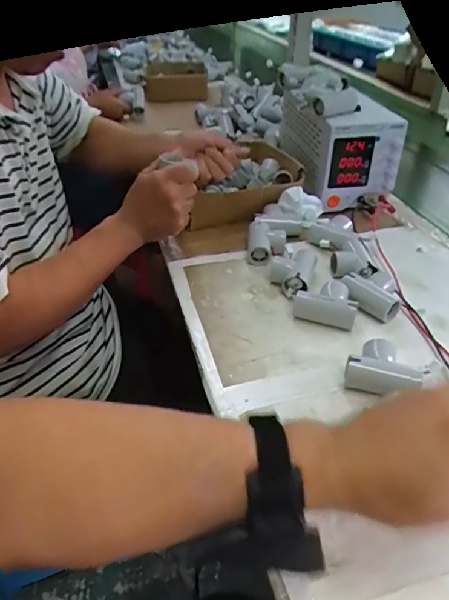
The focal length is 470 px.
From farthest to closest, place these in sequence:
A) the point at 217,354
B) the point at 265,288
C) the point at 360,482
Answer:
the point at 265,288 → the point at 217,354 → the point at 360,482

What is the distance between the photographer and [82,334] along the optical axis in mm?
794

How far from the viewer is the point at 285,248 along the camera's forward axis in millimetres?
695

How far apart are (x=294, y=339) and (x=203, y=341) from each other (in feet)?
0.35

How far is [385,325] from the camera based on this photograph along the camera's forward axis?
1.912ft

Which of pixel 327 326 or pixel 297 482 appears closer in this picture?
pixel 297 482

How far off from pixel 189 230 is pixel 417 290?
351 mm

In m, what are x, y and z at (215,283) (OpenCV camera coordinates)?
(-0.012, -0.024, 0.671)

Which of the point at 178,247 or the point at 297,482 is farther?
the point at 178,247

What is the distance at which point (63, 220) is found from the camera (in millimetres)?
799

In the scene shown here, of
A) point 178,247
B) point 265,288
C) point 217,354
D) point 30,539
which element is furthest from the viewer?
point 178,247

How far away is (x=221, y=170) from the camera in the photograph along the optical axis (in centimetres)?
73.8

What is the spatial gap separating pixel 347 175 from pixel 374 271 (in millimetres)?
216

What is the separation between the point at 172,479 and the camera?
29.4 centimetres

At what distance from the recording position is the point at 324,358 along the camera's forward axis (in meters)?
0.53

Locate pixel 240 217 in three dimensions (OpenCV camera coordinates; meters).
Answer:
(0.026, -0.134, 0.776)

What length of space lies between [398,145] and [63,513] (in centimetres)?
71.3

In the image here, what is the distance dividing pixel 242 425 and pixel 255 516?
0.06 meters

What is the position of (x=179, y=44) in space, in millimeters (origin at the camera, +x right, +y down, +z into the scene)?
(-224, -1265, 2356)

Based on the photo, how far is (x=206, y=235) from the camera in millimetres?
773

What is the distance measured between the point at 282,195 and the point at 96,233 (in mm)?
306

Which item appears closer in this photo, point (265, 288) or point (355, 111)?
point (265, 288)

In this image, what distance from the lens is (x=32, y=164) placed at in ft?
2.30
